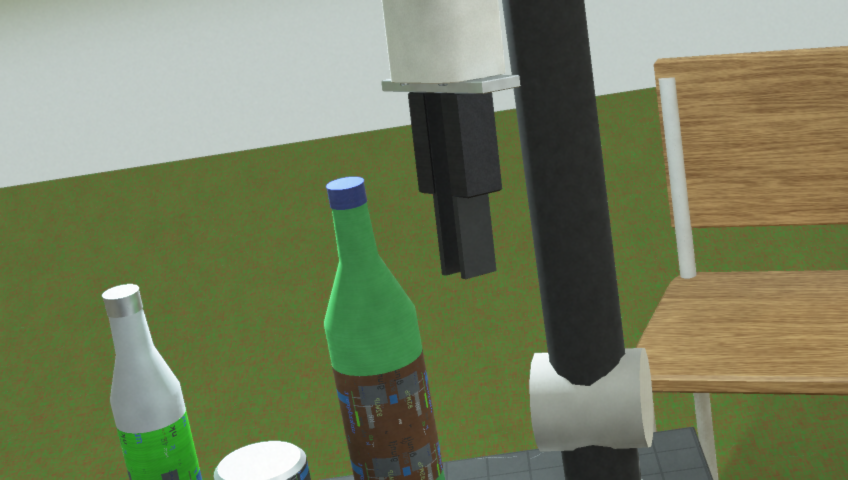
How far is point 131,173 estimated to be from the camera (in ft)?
18.661

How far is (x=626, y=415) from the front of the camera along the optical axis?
1.140 m

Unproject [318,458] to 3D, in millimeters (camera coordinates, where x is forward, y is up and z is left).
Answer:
(3290, -466, 225)

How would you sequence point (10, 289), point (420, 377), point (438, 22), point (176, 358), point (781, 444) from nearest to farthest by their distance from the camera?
point (438, 22) → point (420, 377) → point (781, 444) → point (176, 358) → point (10, 289)

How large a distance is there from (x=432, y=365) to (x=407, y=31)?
2.898 m

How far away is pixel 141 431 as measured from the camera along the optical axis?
4.223ft

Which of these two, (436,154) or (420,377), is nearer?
(436,154)

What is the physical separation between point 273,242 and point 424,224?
0.467m

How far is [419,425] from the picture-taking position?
126.4 centimetres

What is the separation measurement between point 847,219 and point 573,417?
5.083 ft

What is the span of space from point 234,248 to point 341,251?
3.497 metres

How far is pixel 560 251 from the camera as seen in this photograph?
1122 mm

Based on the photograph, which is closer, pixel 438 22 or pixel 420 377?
pixel 438 22

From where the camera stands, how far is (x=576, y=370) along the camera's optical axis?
3.766 feet

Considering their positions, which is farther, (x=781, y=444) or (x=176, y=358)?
(x=176, y=358)

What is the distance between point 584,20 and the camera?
1090 mm

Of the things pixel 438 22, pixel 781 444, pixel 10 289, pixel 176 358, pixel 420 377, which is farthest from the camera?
pixel 10 289

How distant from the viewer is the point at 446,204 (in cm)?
80.9

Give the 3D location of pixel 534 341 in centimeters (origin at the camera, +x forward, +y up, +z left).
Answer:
(368.4, -24.3, -26.4)

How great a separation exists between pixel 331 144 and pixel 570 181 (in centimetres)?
455.1

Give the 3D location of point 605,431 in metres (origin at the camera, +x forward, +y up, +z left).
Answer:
(1.149, -0.143, -0.135)

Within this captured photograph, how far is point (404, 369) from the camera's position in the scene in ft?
4.081

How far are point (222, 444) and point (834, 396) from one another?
132.5 centimetres
